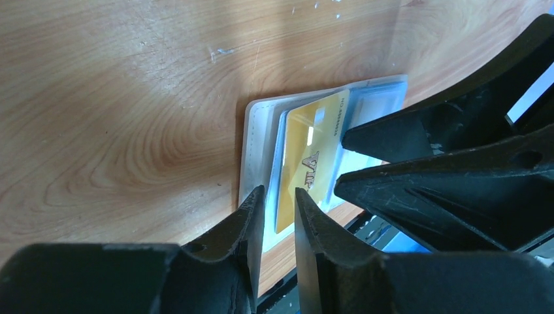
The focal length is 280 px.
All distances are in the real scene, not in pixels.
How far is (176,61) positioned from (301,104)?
6.9cm

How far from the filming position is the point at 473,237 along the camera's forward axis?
0.137 metres

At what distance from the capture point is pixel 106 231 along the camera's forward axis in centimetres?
11.2

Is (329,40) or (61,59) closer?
(61,59)

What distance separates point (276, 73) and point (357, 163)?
11.5cm

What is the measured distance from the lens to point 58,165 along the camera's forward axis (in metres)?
0.089

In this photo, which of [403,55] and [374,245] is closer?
[403,55]

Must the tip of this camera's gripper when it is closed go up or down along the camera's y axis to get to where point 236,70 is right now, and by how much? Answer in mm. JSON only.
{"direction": "up", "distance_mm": 55}

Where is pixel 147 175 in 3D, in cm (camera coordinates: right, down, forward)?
(-5.4, 0.6, 11.2)

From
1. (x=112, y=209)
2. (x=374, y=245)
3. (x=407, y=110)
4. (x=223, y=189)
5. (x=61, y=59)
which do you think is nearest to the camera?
(x=61, y=59)

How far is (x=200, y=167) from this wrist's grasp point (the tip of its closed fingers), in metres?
0.043

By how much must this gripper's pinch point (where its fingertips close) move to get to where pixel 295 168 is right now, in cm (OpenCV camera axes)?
(0.9, -1.3, 1.3)

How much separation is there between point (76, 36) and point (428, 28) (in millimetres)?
231

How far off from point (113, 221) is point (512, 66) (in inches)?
7.75

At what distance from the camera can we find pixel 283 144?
0.485 feet

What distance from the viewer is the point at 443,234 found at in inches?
5.66

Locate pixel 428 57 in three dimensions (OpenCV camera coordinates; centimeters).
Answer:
(12.6, -8.8, 24.1)

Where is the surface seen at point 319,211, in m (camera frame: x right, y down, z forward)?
(0.014, 0.020, 0.108)

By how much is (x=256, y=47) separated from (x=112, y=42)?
55 mm

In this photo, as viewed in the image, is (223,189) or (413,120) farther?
(413,120)

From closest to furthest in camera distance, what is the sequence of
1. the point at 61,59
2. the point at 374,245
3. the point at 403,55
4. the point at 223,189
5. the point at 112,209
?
1. the point at 61,59
2. the point at 112,209
3. the point at 223,189
4. the point at 403,55
5. the point at 374,245

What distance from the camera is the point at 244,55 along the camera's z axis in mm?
117

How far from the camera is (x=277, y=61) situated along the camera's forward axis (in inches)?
5.15

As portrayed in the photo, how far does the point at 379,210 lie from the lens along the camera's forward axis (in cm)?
14.8

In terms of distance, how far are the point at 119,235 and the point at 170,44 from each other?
8.0 centimetres

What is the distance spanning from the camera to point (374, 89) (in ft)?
0.633

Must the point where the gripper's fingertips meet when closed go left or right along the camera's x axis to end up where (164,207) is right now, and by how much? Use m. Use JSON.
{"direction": "left", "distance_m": 0.051}
